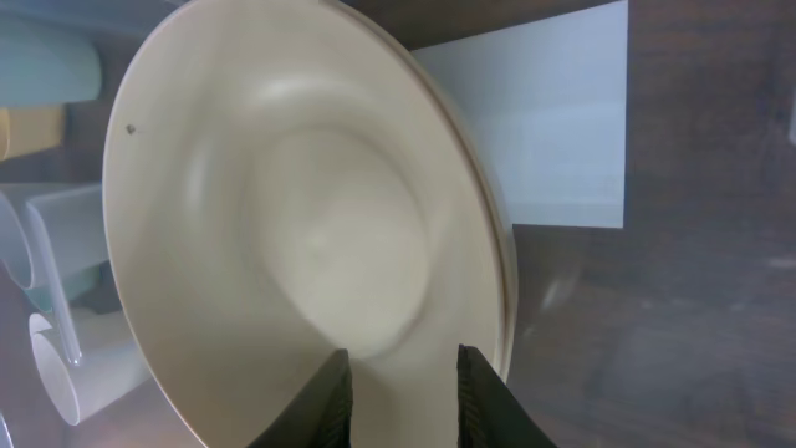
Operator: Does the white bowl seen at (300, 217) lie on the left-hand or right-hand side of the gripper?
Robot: left
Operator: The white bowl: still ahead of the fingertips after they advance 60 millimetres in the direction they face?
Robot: yes
